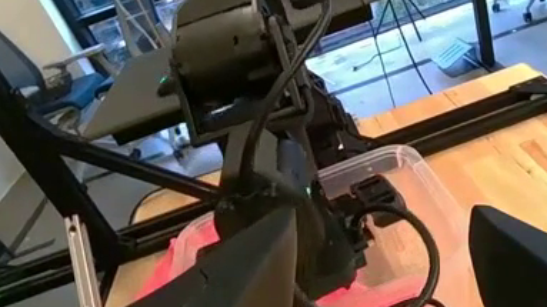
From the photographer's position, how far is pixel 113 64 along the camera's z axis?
3363 millimetres

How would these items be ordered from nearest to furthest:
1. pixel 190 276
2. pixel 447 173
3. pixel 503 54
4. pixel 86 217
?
1. pixel 190 276
2. pixel 447 173
3. pixel 86 217
4. pixel 503 54

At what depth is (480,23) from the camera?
2.575 meters

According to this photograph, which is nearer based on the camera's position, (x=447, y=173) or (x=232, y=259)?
(x=232, y=259)

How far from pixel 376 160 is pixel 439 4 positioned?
344.9 cm

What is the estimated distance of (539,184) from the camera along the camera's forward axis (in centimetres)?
54.7

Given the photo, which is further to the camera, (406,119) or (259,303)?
(406,119)

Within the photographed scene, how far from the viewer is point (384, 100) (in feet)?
8.930

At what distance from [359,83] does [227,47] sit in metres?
2.843

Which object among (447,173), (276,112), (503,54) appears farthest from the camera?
(503,54)

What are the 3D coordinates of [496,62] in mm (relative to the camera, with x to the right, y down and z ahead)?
(1373, -566, 2680)

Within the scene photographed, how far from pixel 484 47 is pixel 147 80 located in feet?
6.856

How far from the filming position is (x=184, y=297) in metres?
0.067

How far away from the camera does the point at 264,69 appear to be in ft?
1.006

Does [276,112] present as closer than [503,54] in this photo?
Yes

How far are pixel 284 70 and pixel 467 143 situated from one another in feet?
1.565

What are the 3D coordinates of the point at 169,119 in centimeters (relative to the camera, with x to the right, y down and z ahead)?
(-23.7, -8.0, 113.0)

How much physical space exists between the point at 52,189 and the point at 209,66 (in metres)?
0.472

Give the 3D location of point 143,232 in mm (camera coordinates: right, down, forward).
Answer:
(-203, 125, 782)

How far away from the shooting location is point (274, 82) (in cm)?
30.8

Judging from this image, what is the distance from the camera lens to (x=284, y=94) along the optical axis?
0.298m

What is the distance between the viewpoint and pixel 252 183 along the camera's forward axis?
26.3cm
